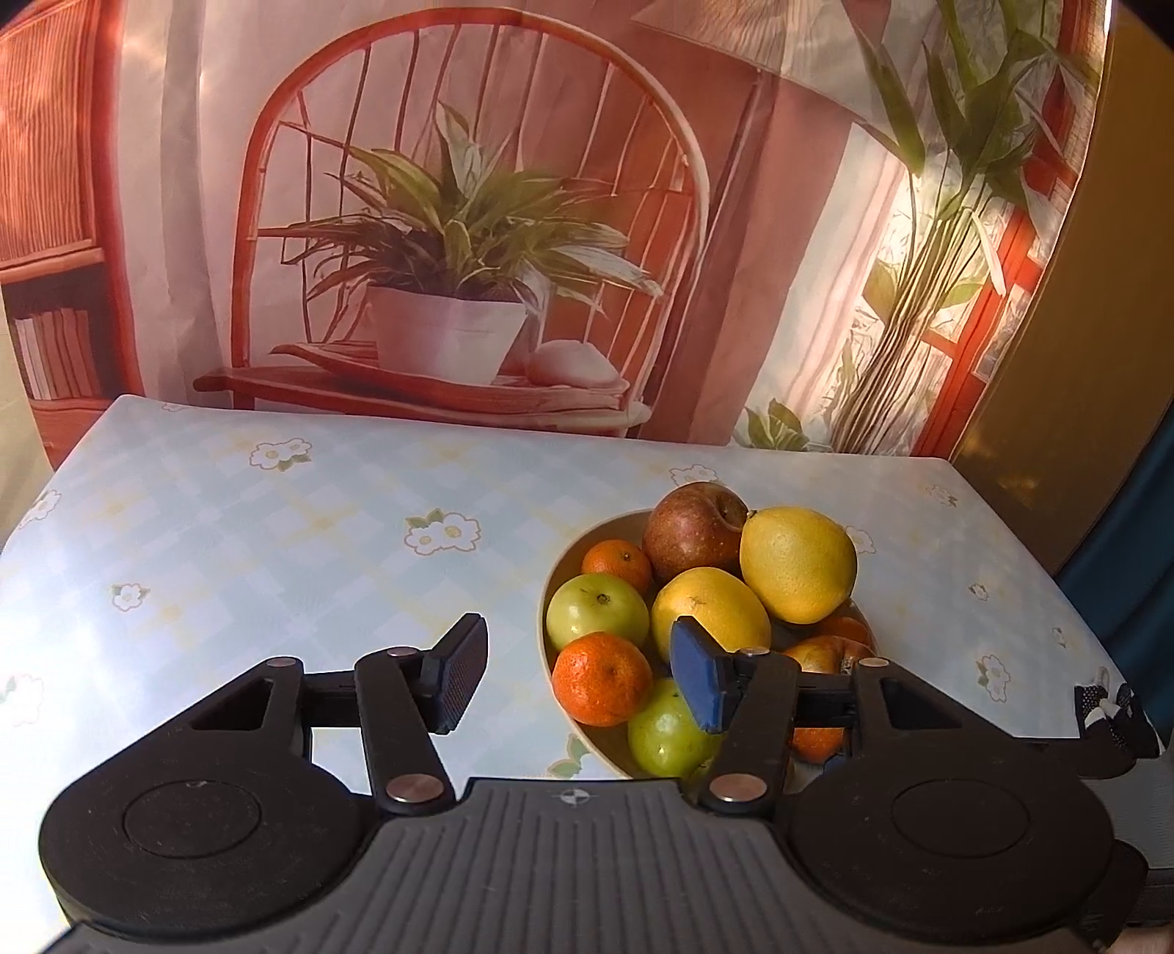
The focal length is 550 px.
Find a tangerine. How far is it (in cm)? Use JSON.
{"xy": [601, 680], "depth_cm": 20.2}
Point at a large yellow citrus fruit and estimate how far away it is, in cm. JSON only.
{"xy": [797, 558], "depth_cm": 23.9}
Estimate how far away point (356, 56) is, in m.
0.287
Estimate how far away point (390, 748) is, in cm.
6.8
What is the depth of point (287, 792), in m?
0.054
